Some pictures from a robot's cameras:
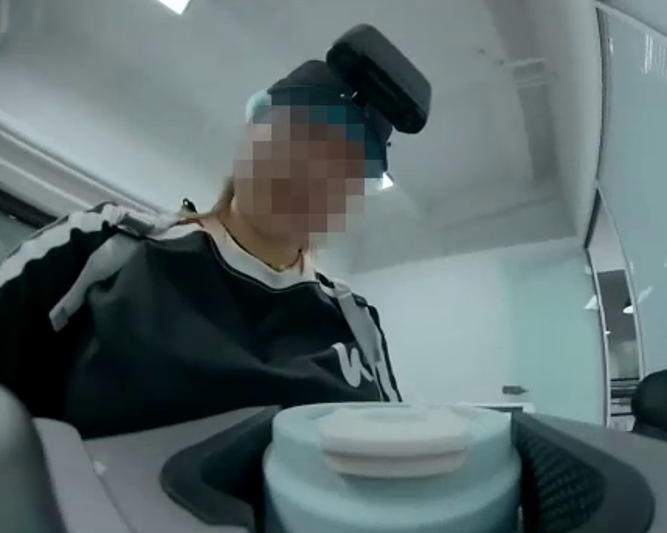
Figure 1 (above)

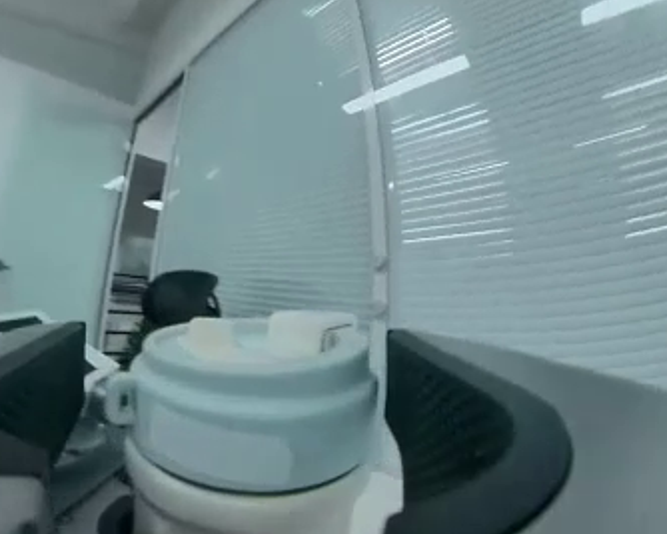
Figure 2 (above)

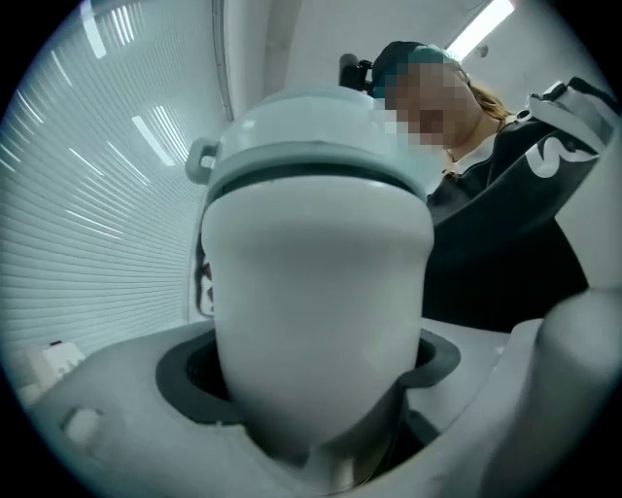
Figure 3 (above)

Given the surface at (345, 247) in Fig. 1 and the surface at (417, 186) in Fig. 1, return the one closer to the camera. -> Going with the surface at (417, 186) in Fig. 1.
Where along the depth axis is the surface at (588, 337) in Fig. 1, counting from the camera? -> Around 112 centimetres.
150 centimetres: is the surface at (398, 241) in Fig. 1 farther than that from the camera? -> Yes.
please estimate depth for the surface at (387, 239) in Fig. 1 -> 310 centimetres.
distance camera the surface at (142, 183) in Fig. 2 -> Roughly 189 centimetres.
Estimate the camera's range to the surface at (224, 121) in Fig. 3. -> The surface at (224, 121) in Fig. 3 sits about 84 centimetres away.
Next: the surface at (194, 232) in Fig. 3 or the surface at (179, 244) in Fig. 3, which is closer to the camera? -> The surface at (179, 244) in Fig. 3, it seems.
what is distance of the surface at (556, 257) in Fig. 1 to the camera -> It's 154 centimetres away.
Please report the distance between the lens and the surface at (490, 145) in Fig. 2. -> Approximately 56 centimetres.
